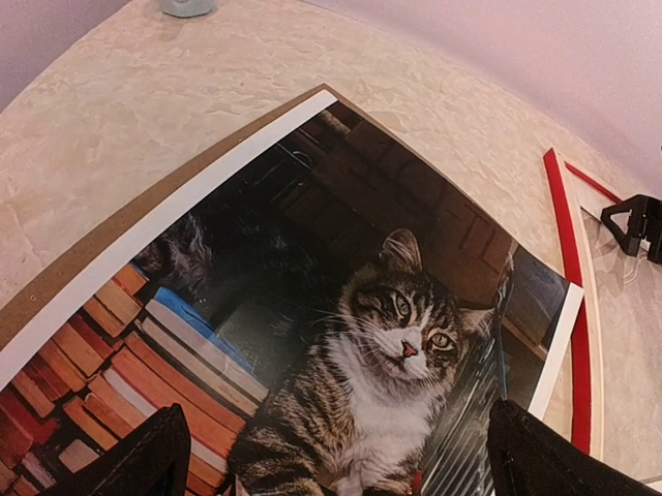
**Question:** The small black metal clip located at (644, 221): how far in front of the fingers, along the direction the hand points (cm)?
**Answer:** The small black metal clip located at (644, 221): 21.4 cm.

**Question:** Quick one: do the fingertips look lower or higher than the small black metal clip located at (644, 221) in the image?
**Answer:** In the image, the fingertips appear lower than the small black metal clip located at (644, 221).

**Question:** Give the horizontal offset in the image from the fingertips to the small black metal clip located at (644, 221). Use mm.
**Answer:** From here, 340 mm right.

